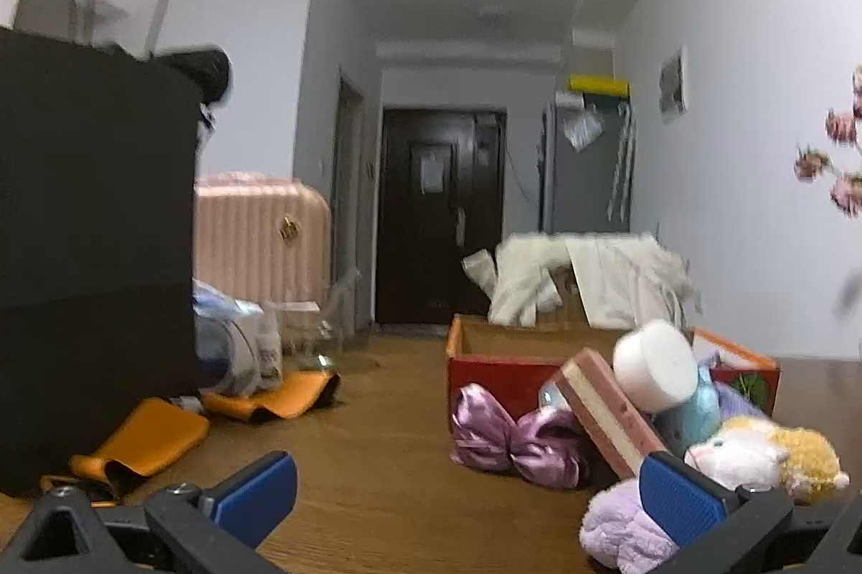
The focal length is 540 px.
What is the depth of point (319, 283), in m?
0.744
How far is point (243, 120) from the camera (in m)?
2.748
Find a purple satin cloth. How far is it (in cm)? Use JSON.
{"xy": [545, 446], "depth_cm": 37.6}
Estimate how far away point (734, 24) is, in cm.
160.7
